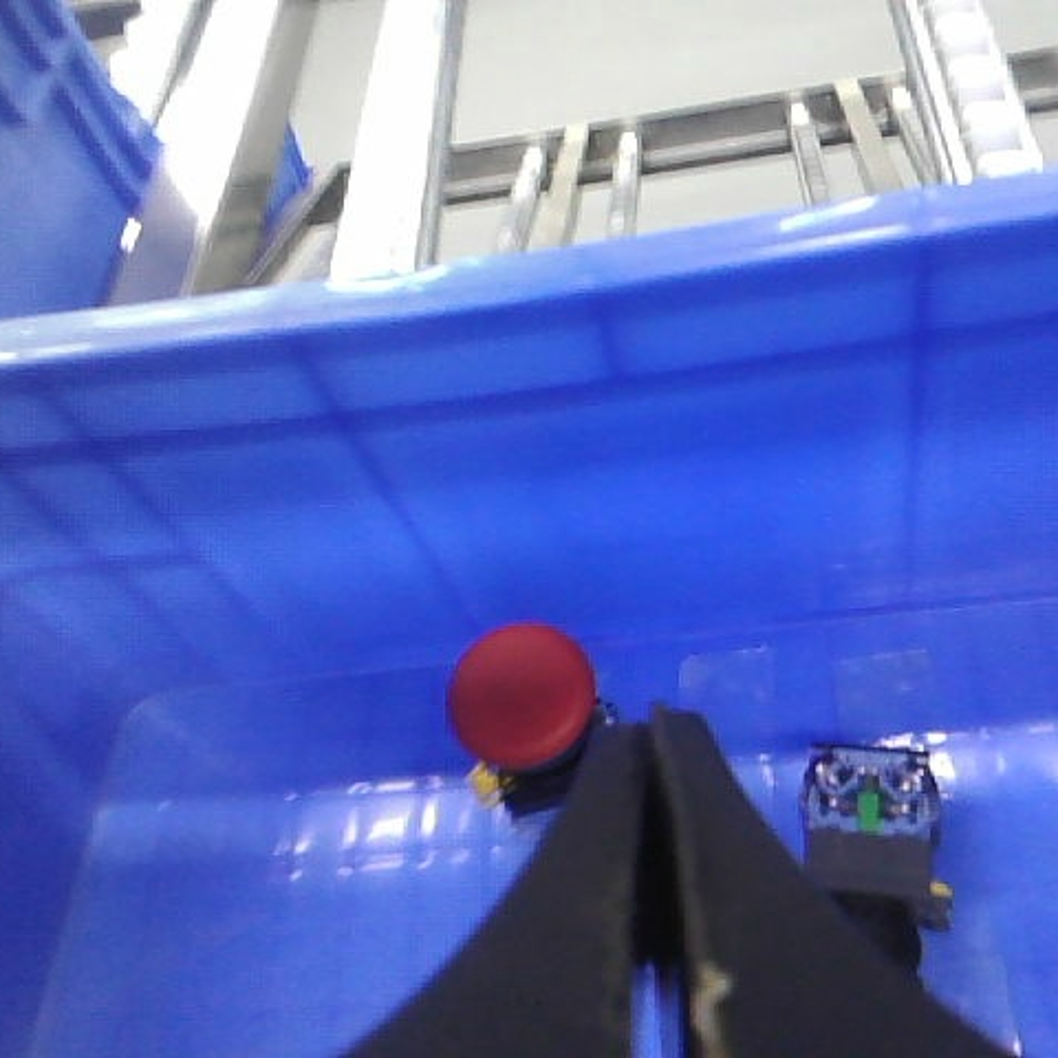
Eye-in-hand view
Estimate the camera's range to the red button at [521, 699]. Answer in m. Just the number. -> 0.263
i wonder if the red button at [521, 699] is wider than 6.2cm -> No
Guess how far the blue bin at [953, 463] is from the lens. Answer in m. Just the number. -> 0.274
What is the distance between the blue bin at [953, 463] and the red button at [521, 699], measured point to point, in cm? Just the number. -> 12.3
